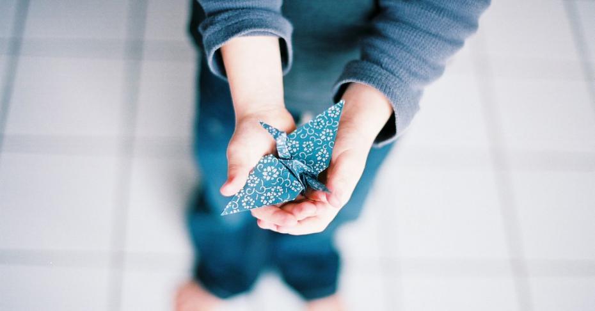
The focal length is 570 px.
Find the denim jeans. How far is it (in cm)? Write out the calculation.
Location: (241, 231)
Edge pixels: (201, 66), (310, 298)
Size in pixels = √((310 − 201)² + (298 − 66)²) = 256 px
True size ≈ 29.4 cm
Depth = focal length × true size / size in pixels = 570 × 29.4 / 256 = 65.5 cm
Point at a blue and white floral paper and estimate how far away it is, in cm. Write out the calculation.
Location: (290, 163)
Edge pixels: (221, 214), (343, 104)
Size in pixels = √((343 − 221)² + (214 − 104)²) = 164 px
True size ≈ 11.7 cm
Depth = focal length × true size / size in pixels = 570 × 11.7 / 164 = 40.7 cm
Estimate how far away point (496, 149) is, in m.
0.76
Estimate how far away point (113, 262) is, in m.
0.67
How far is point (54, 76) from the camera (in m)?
0.75
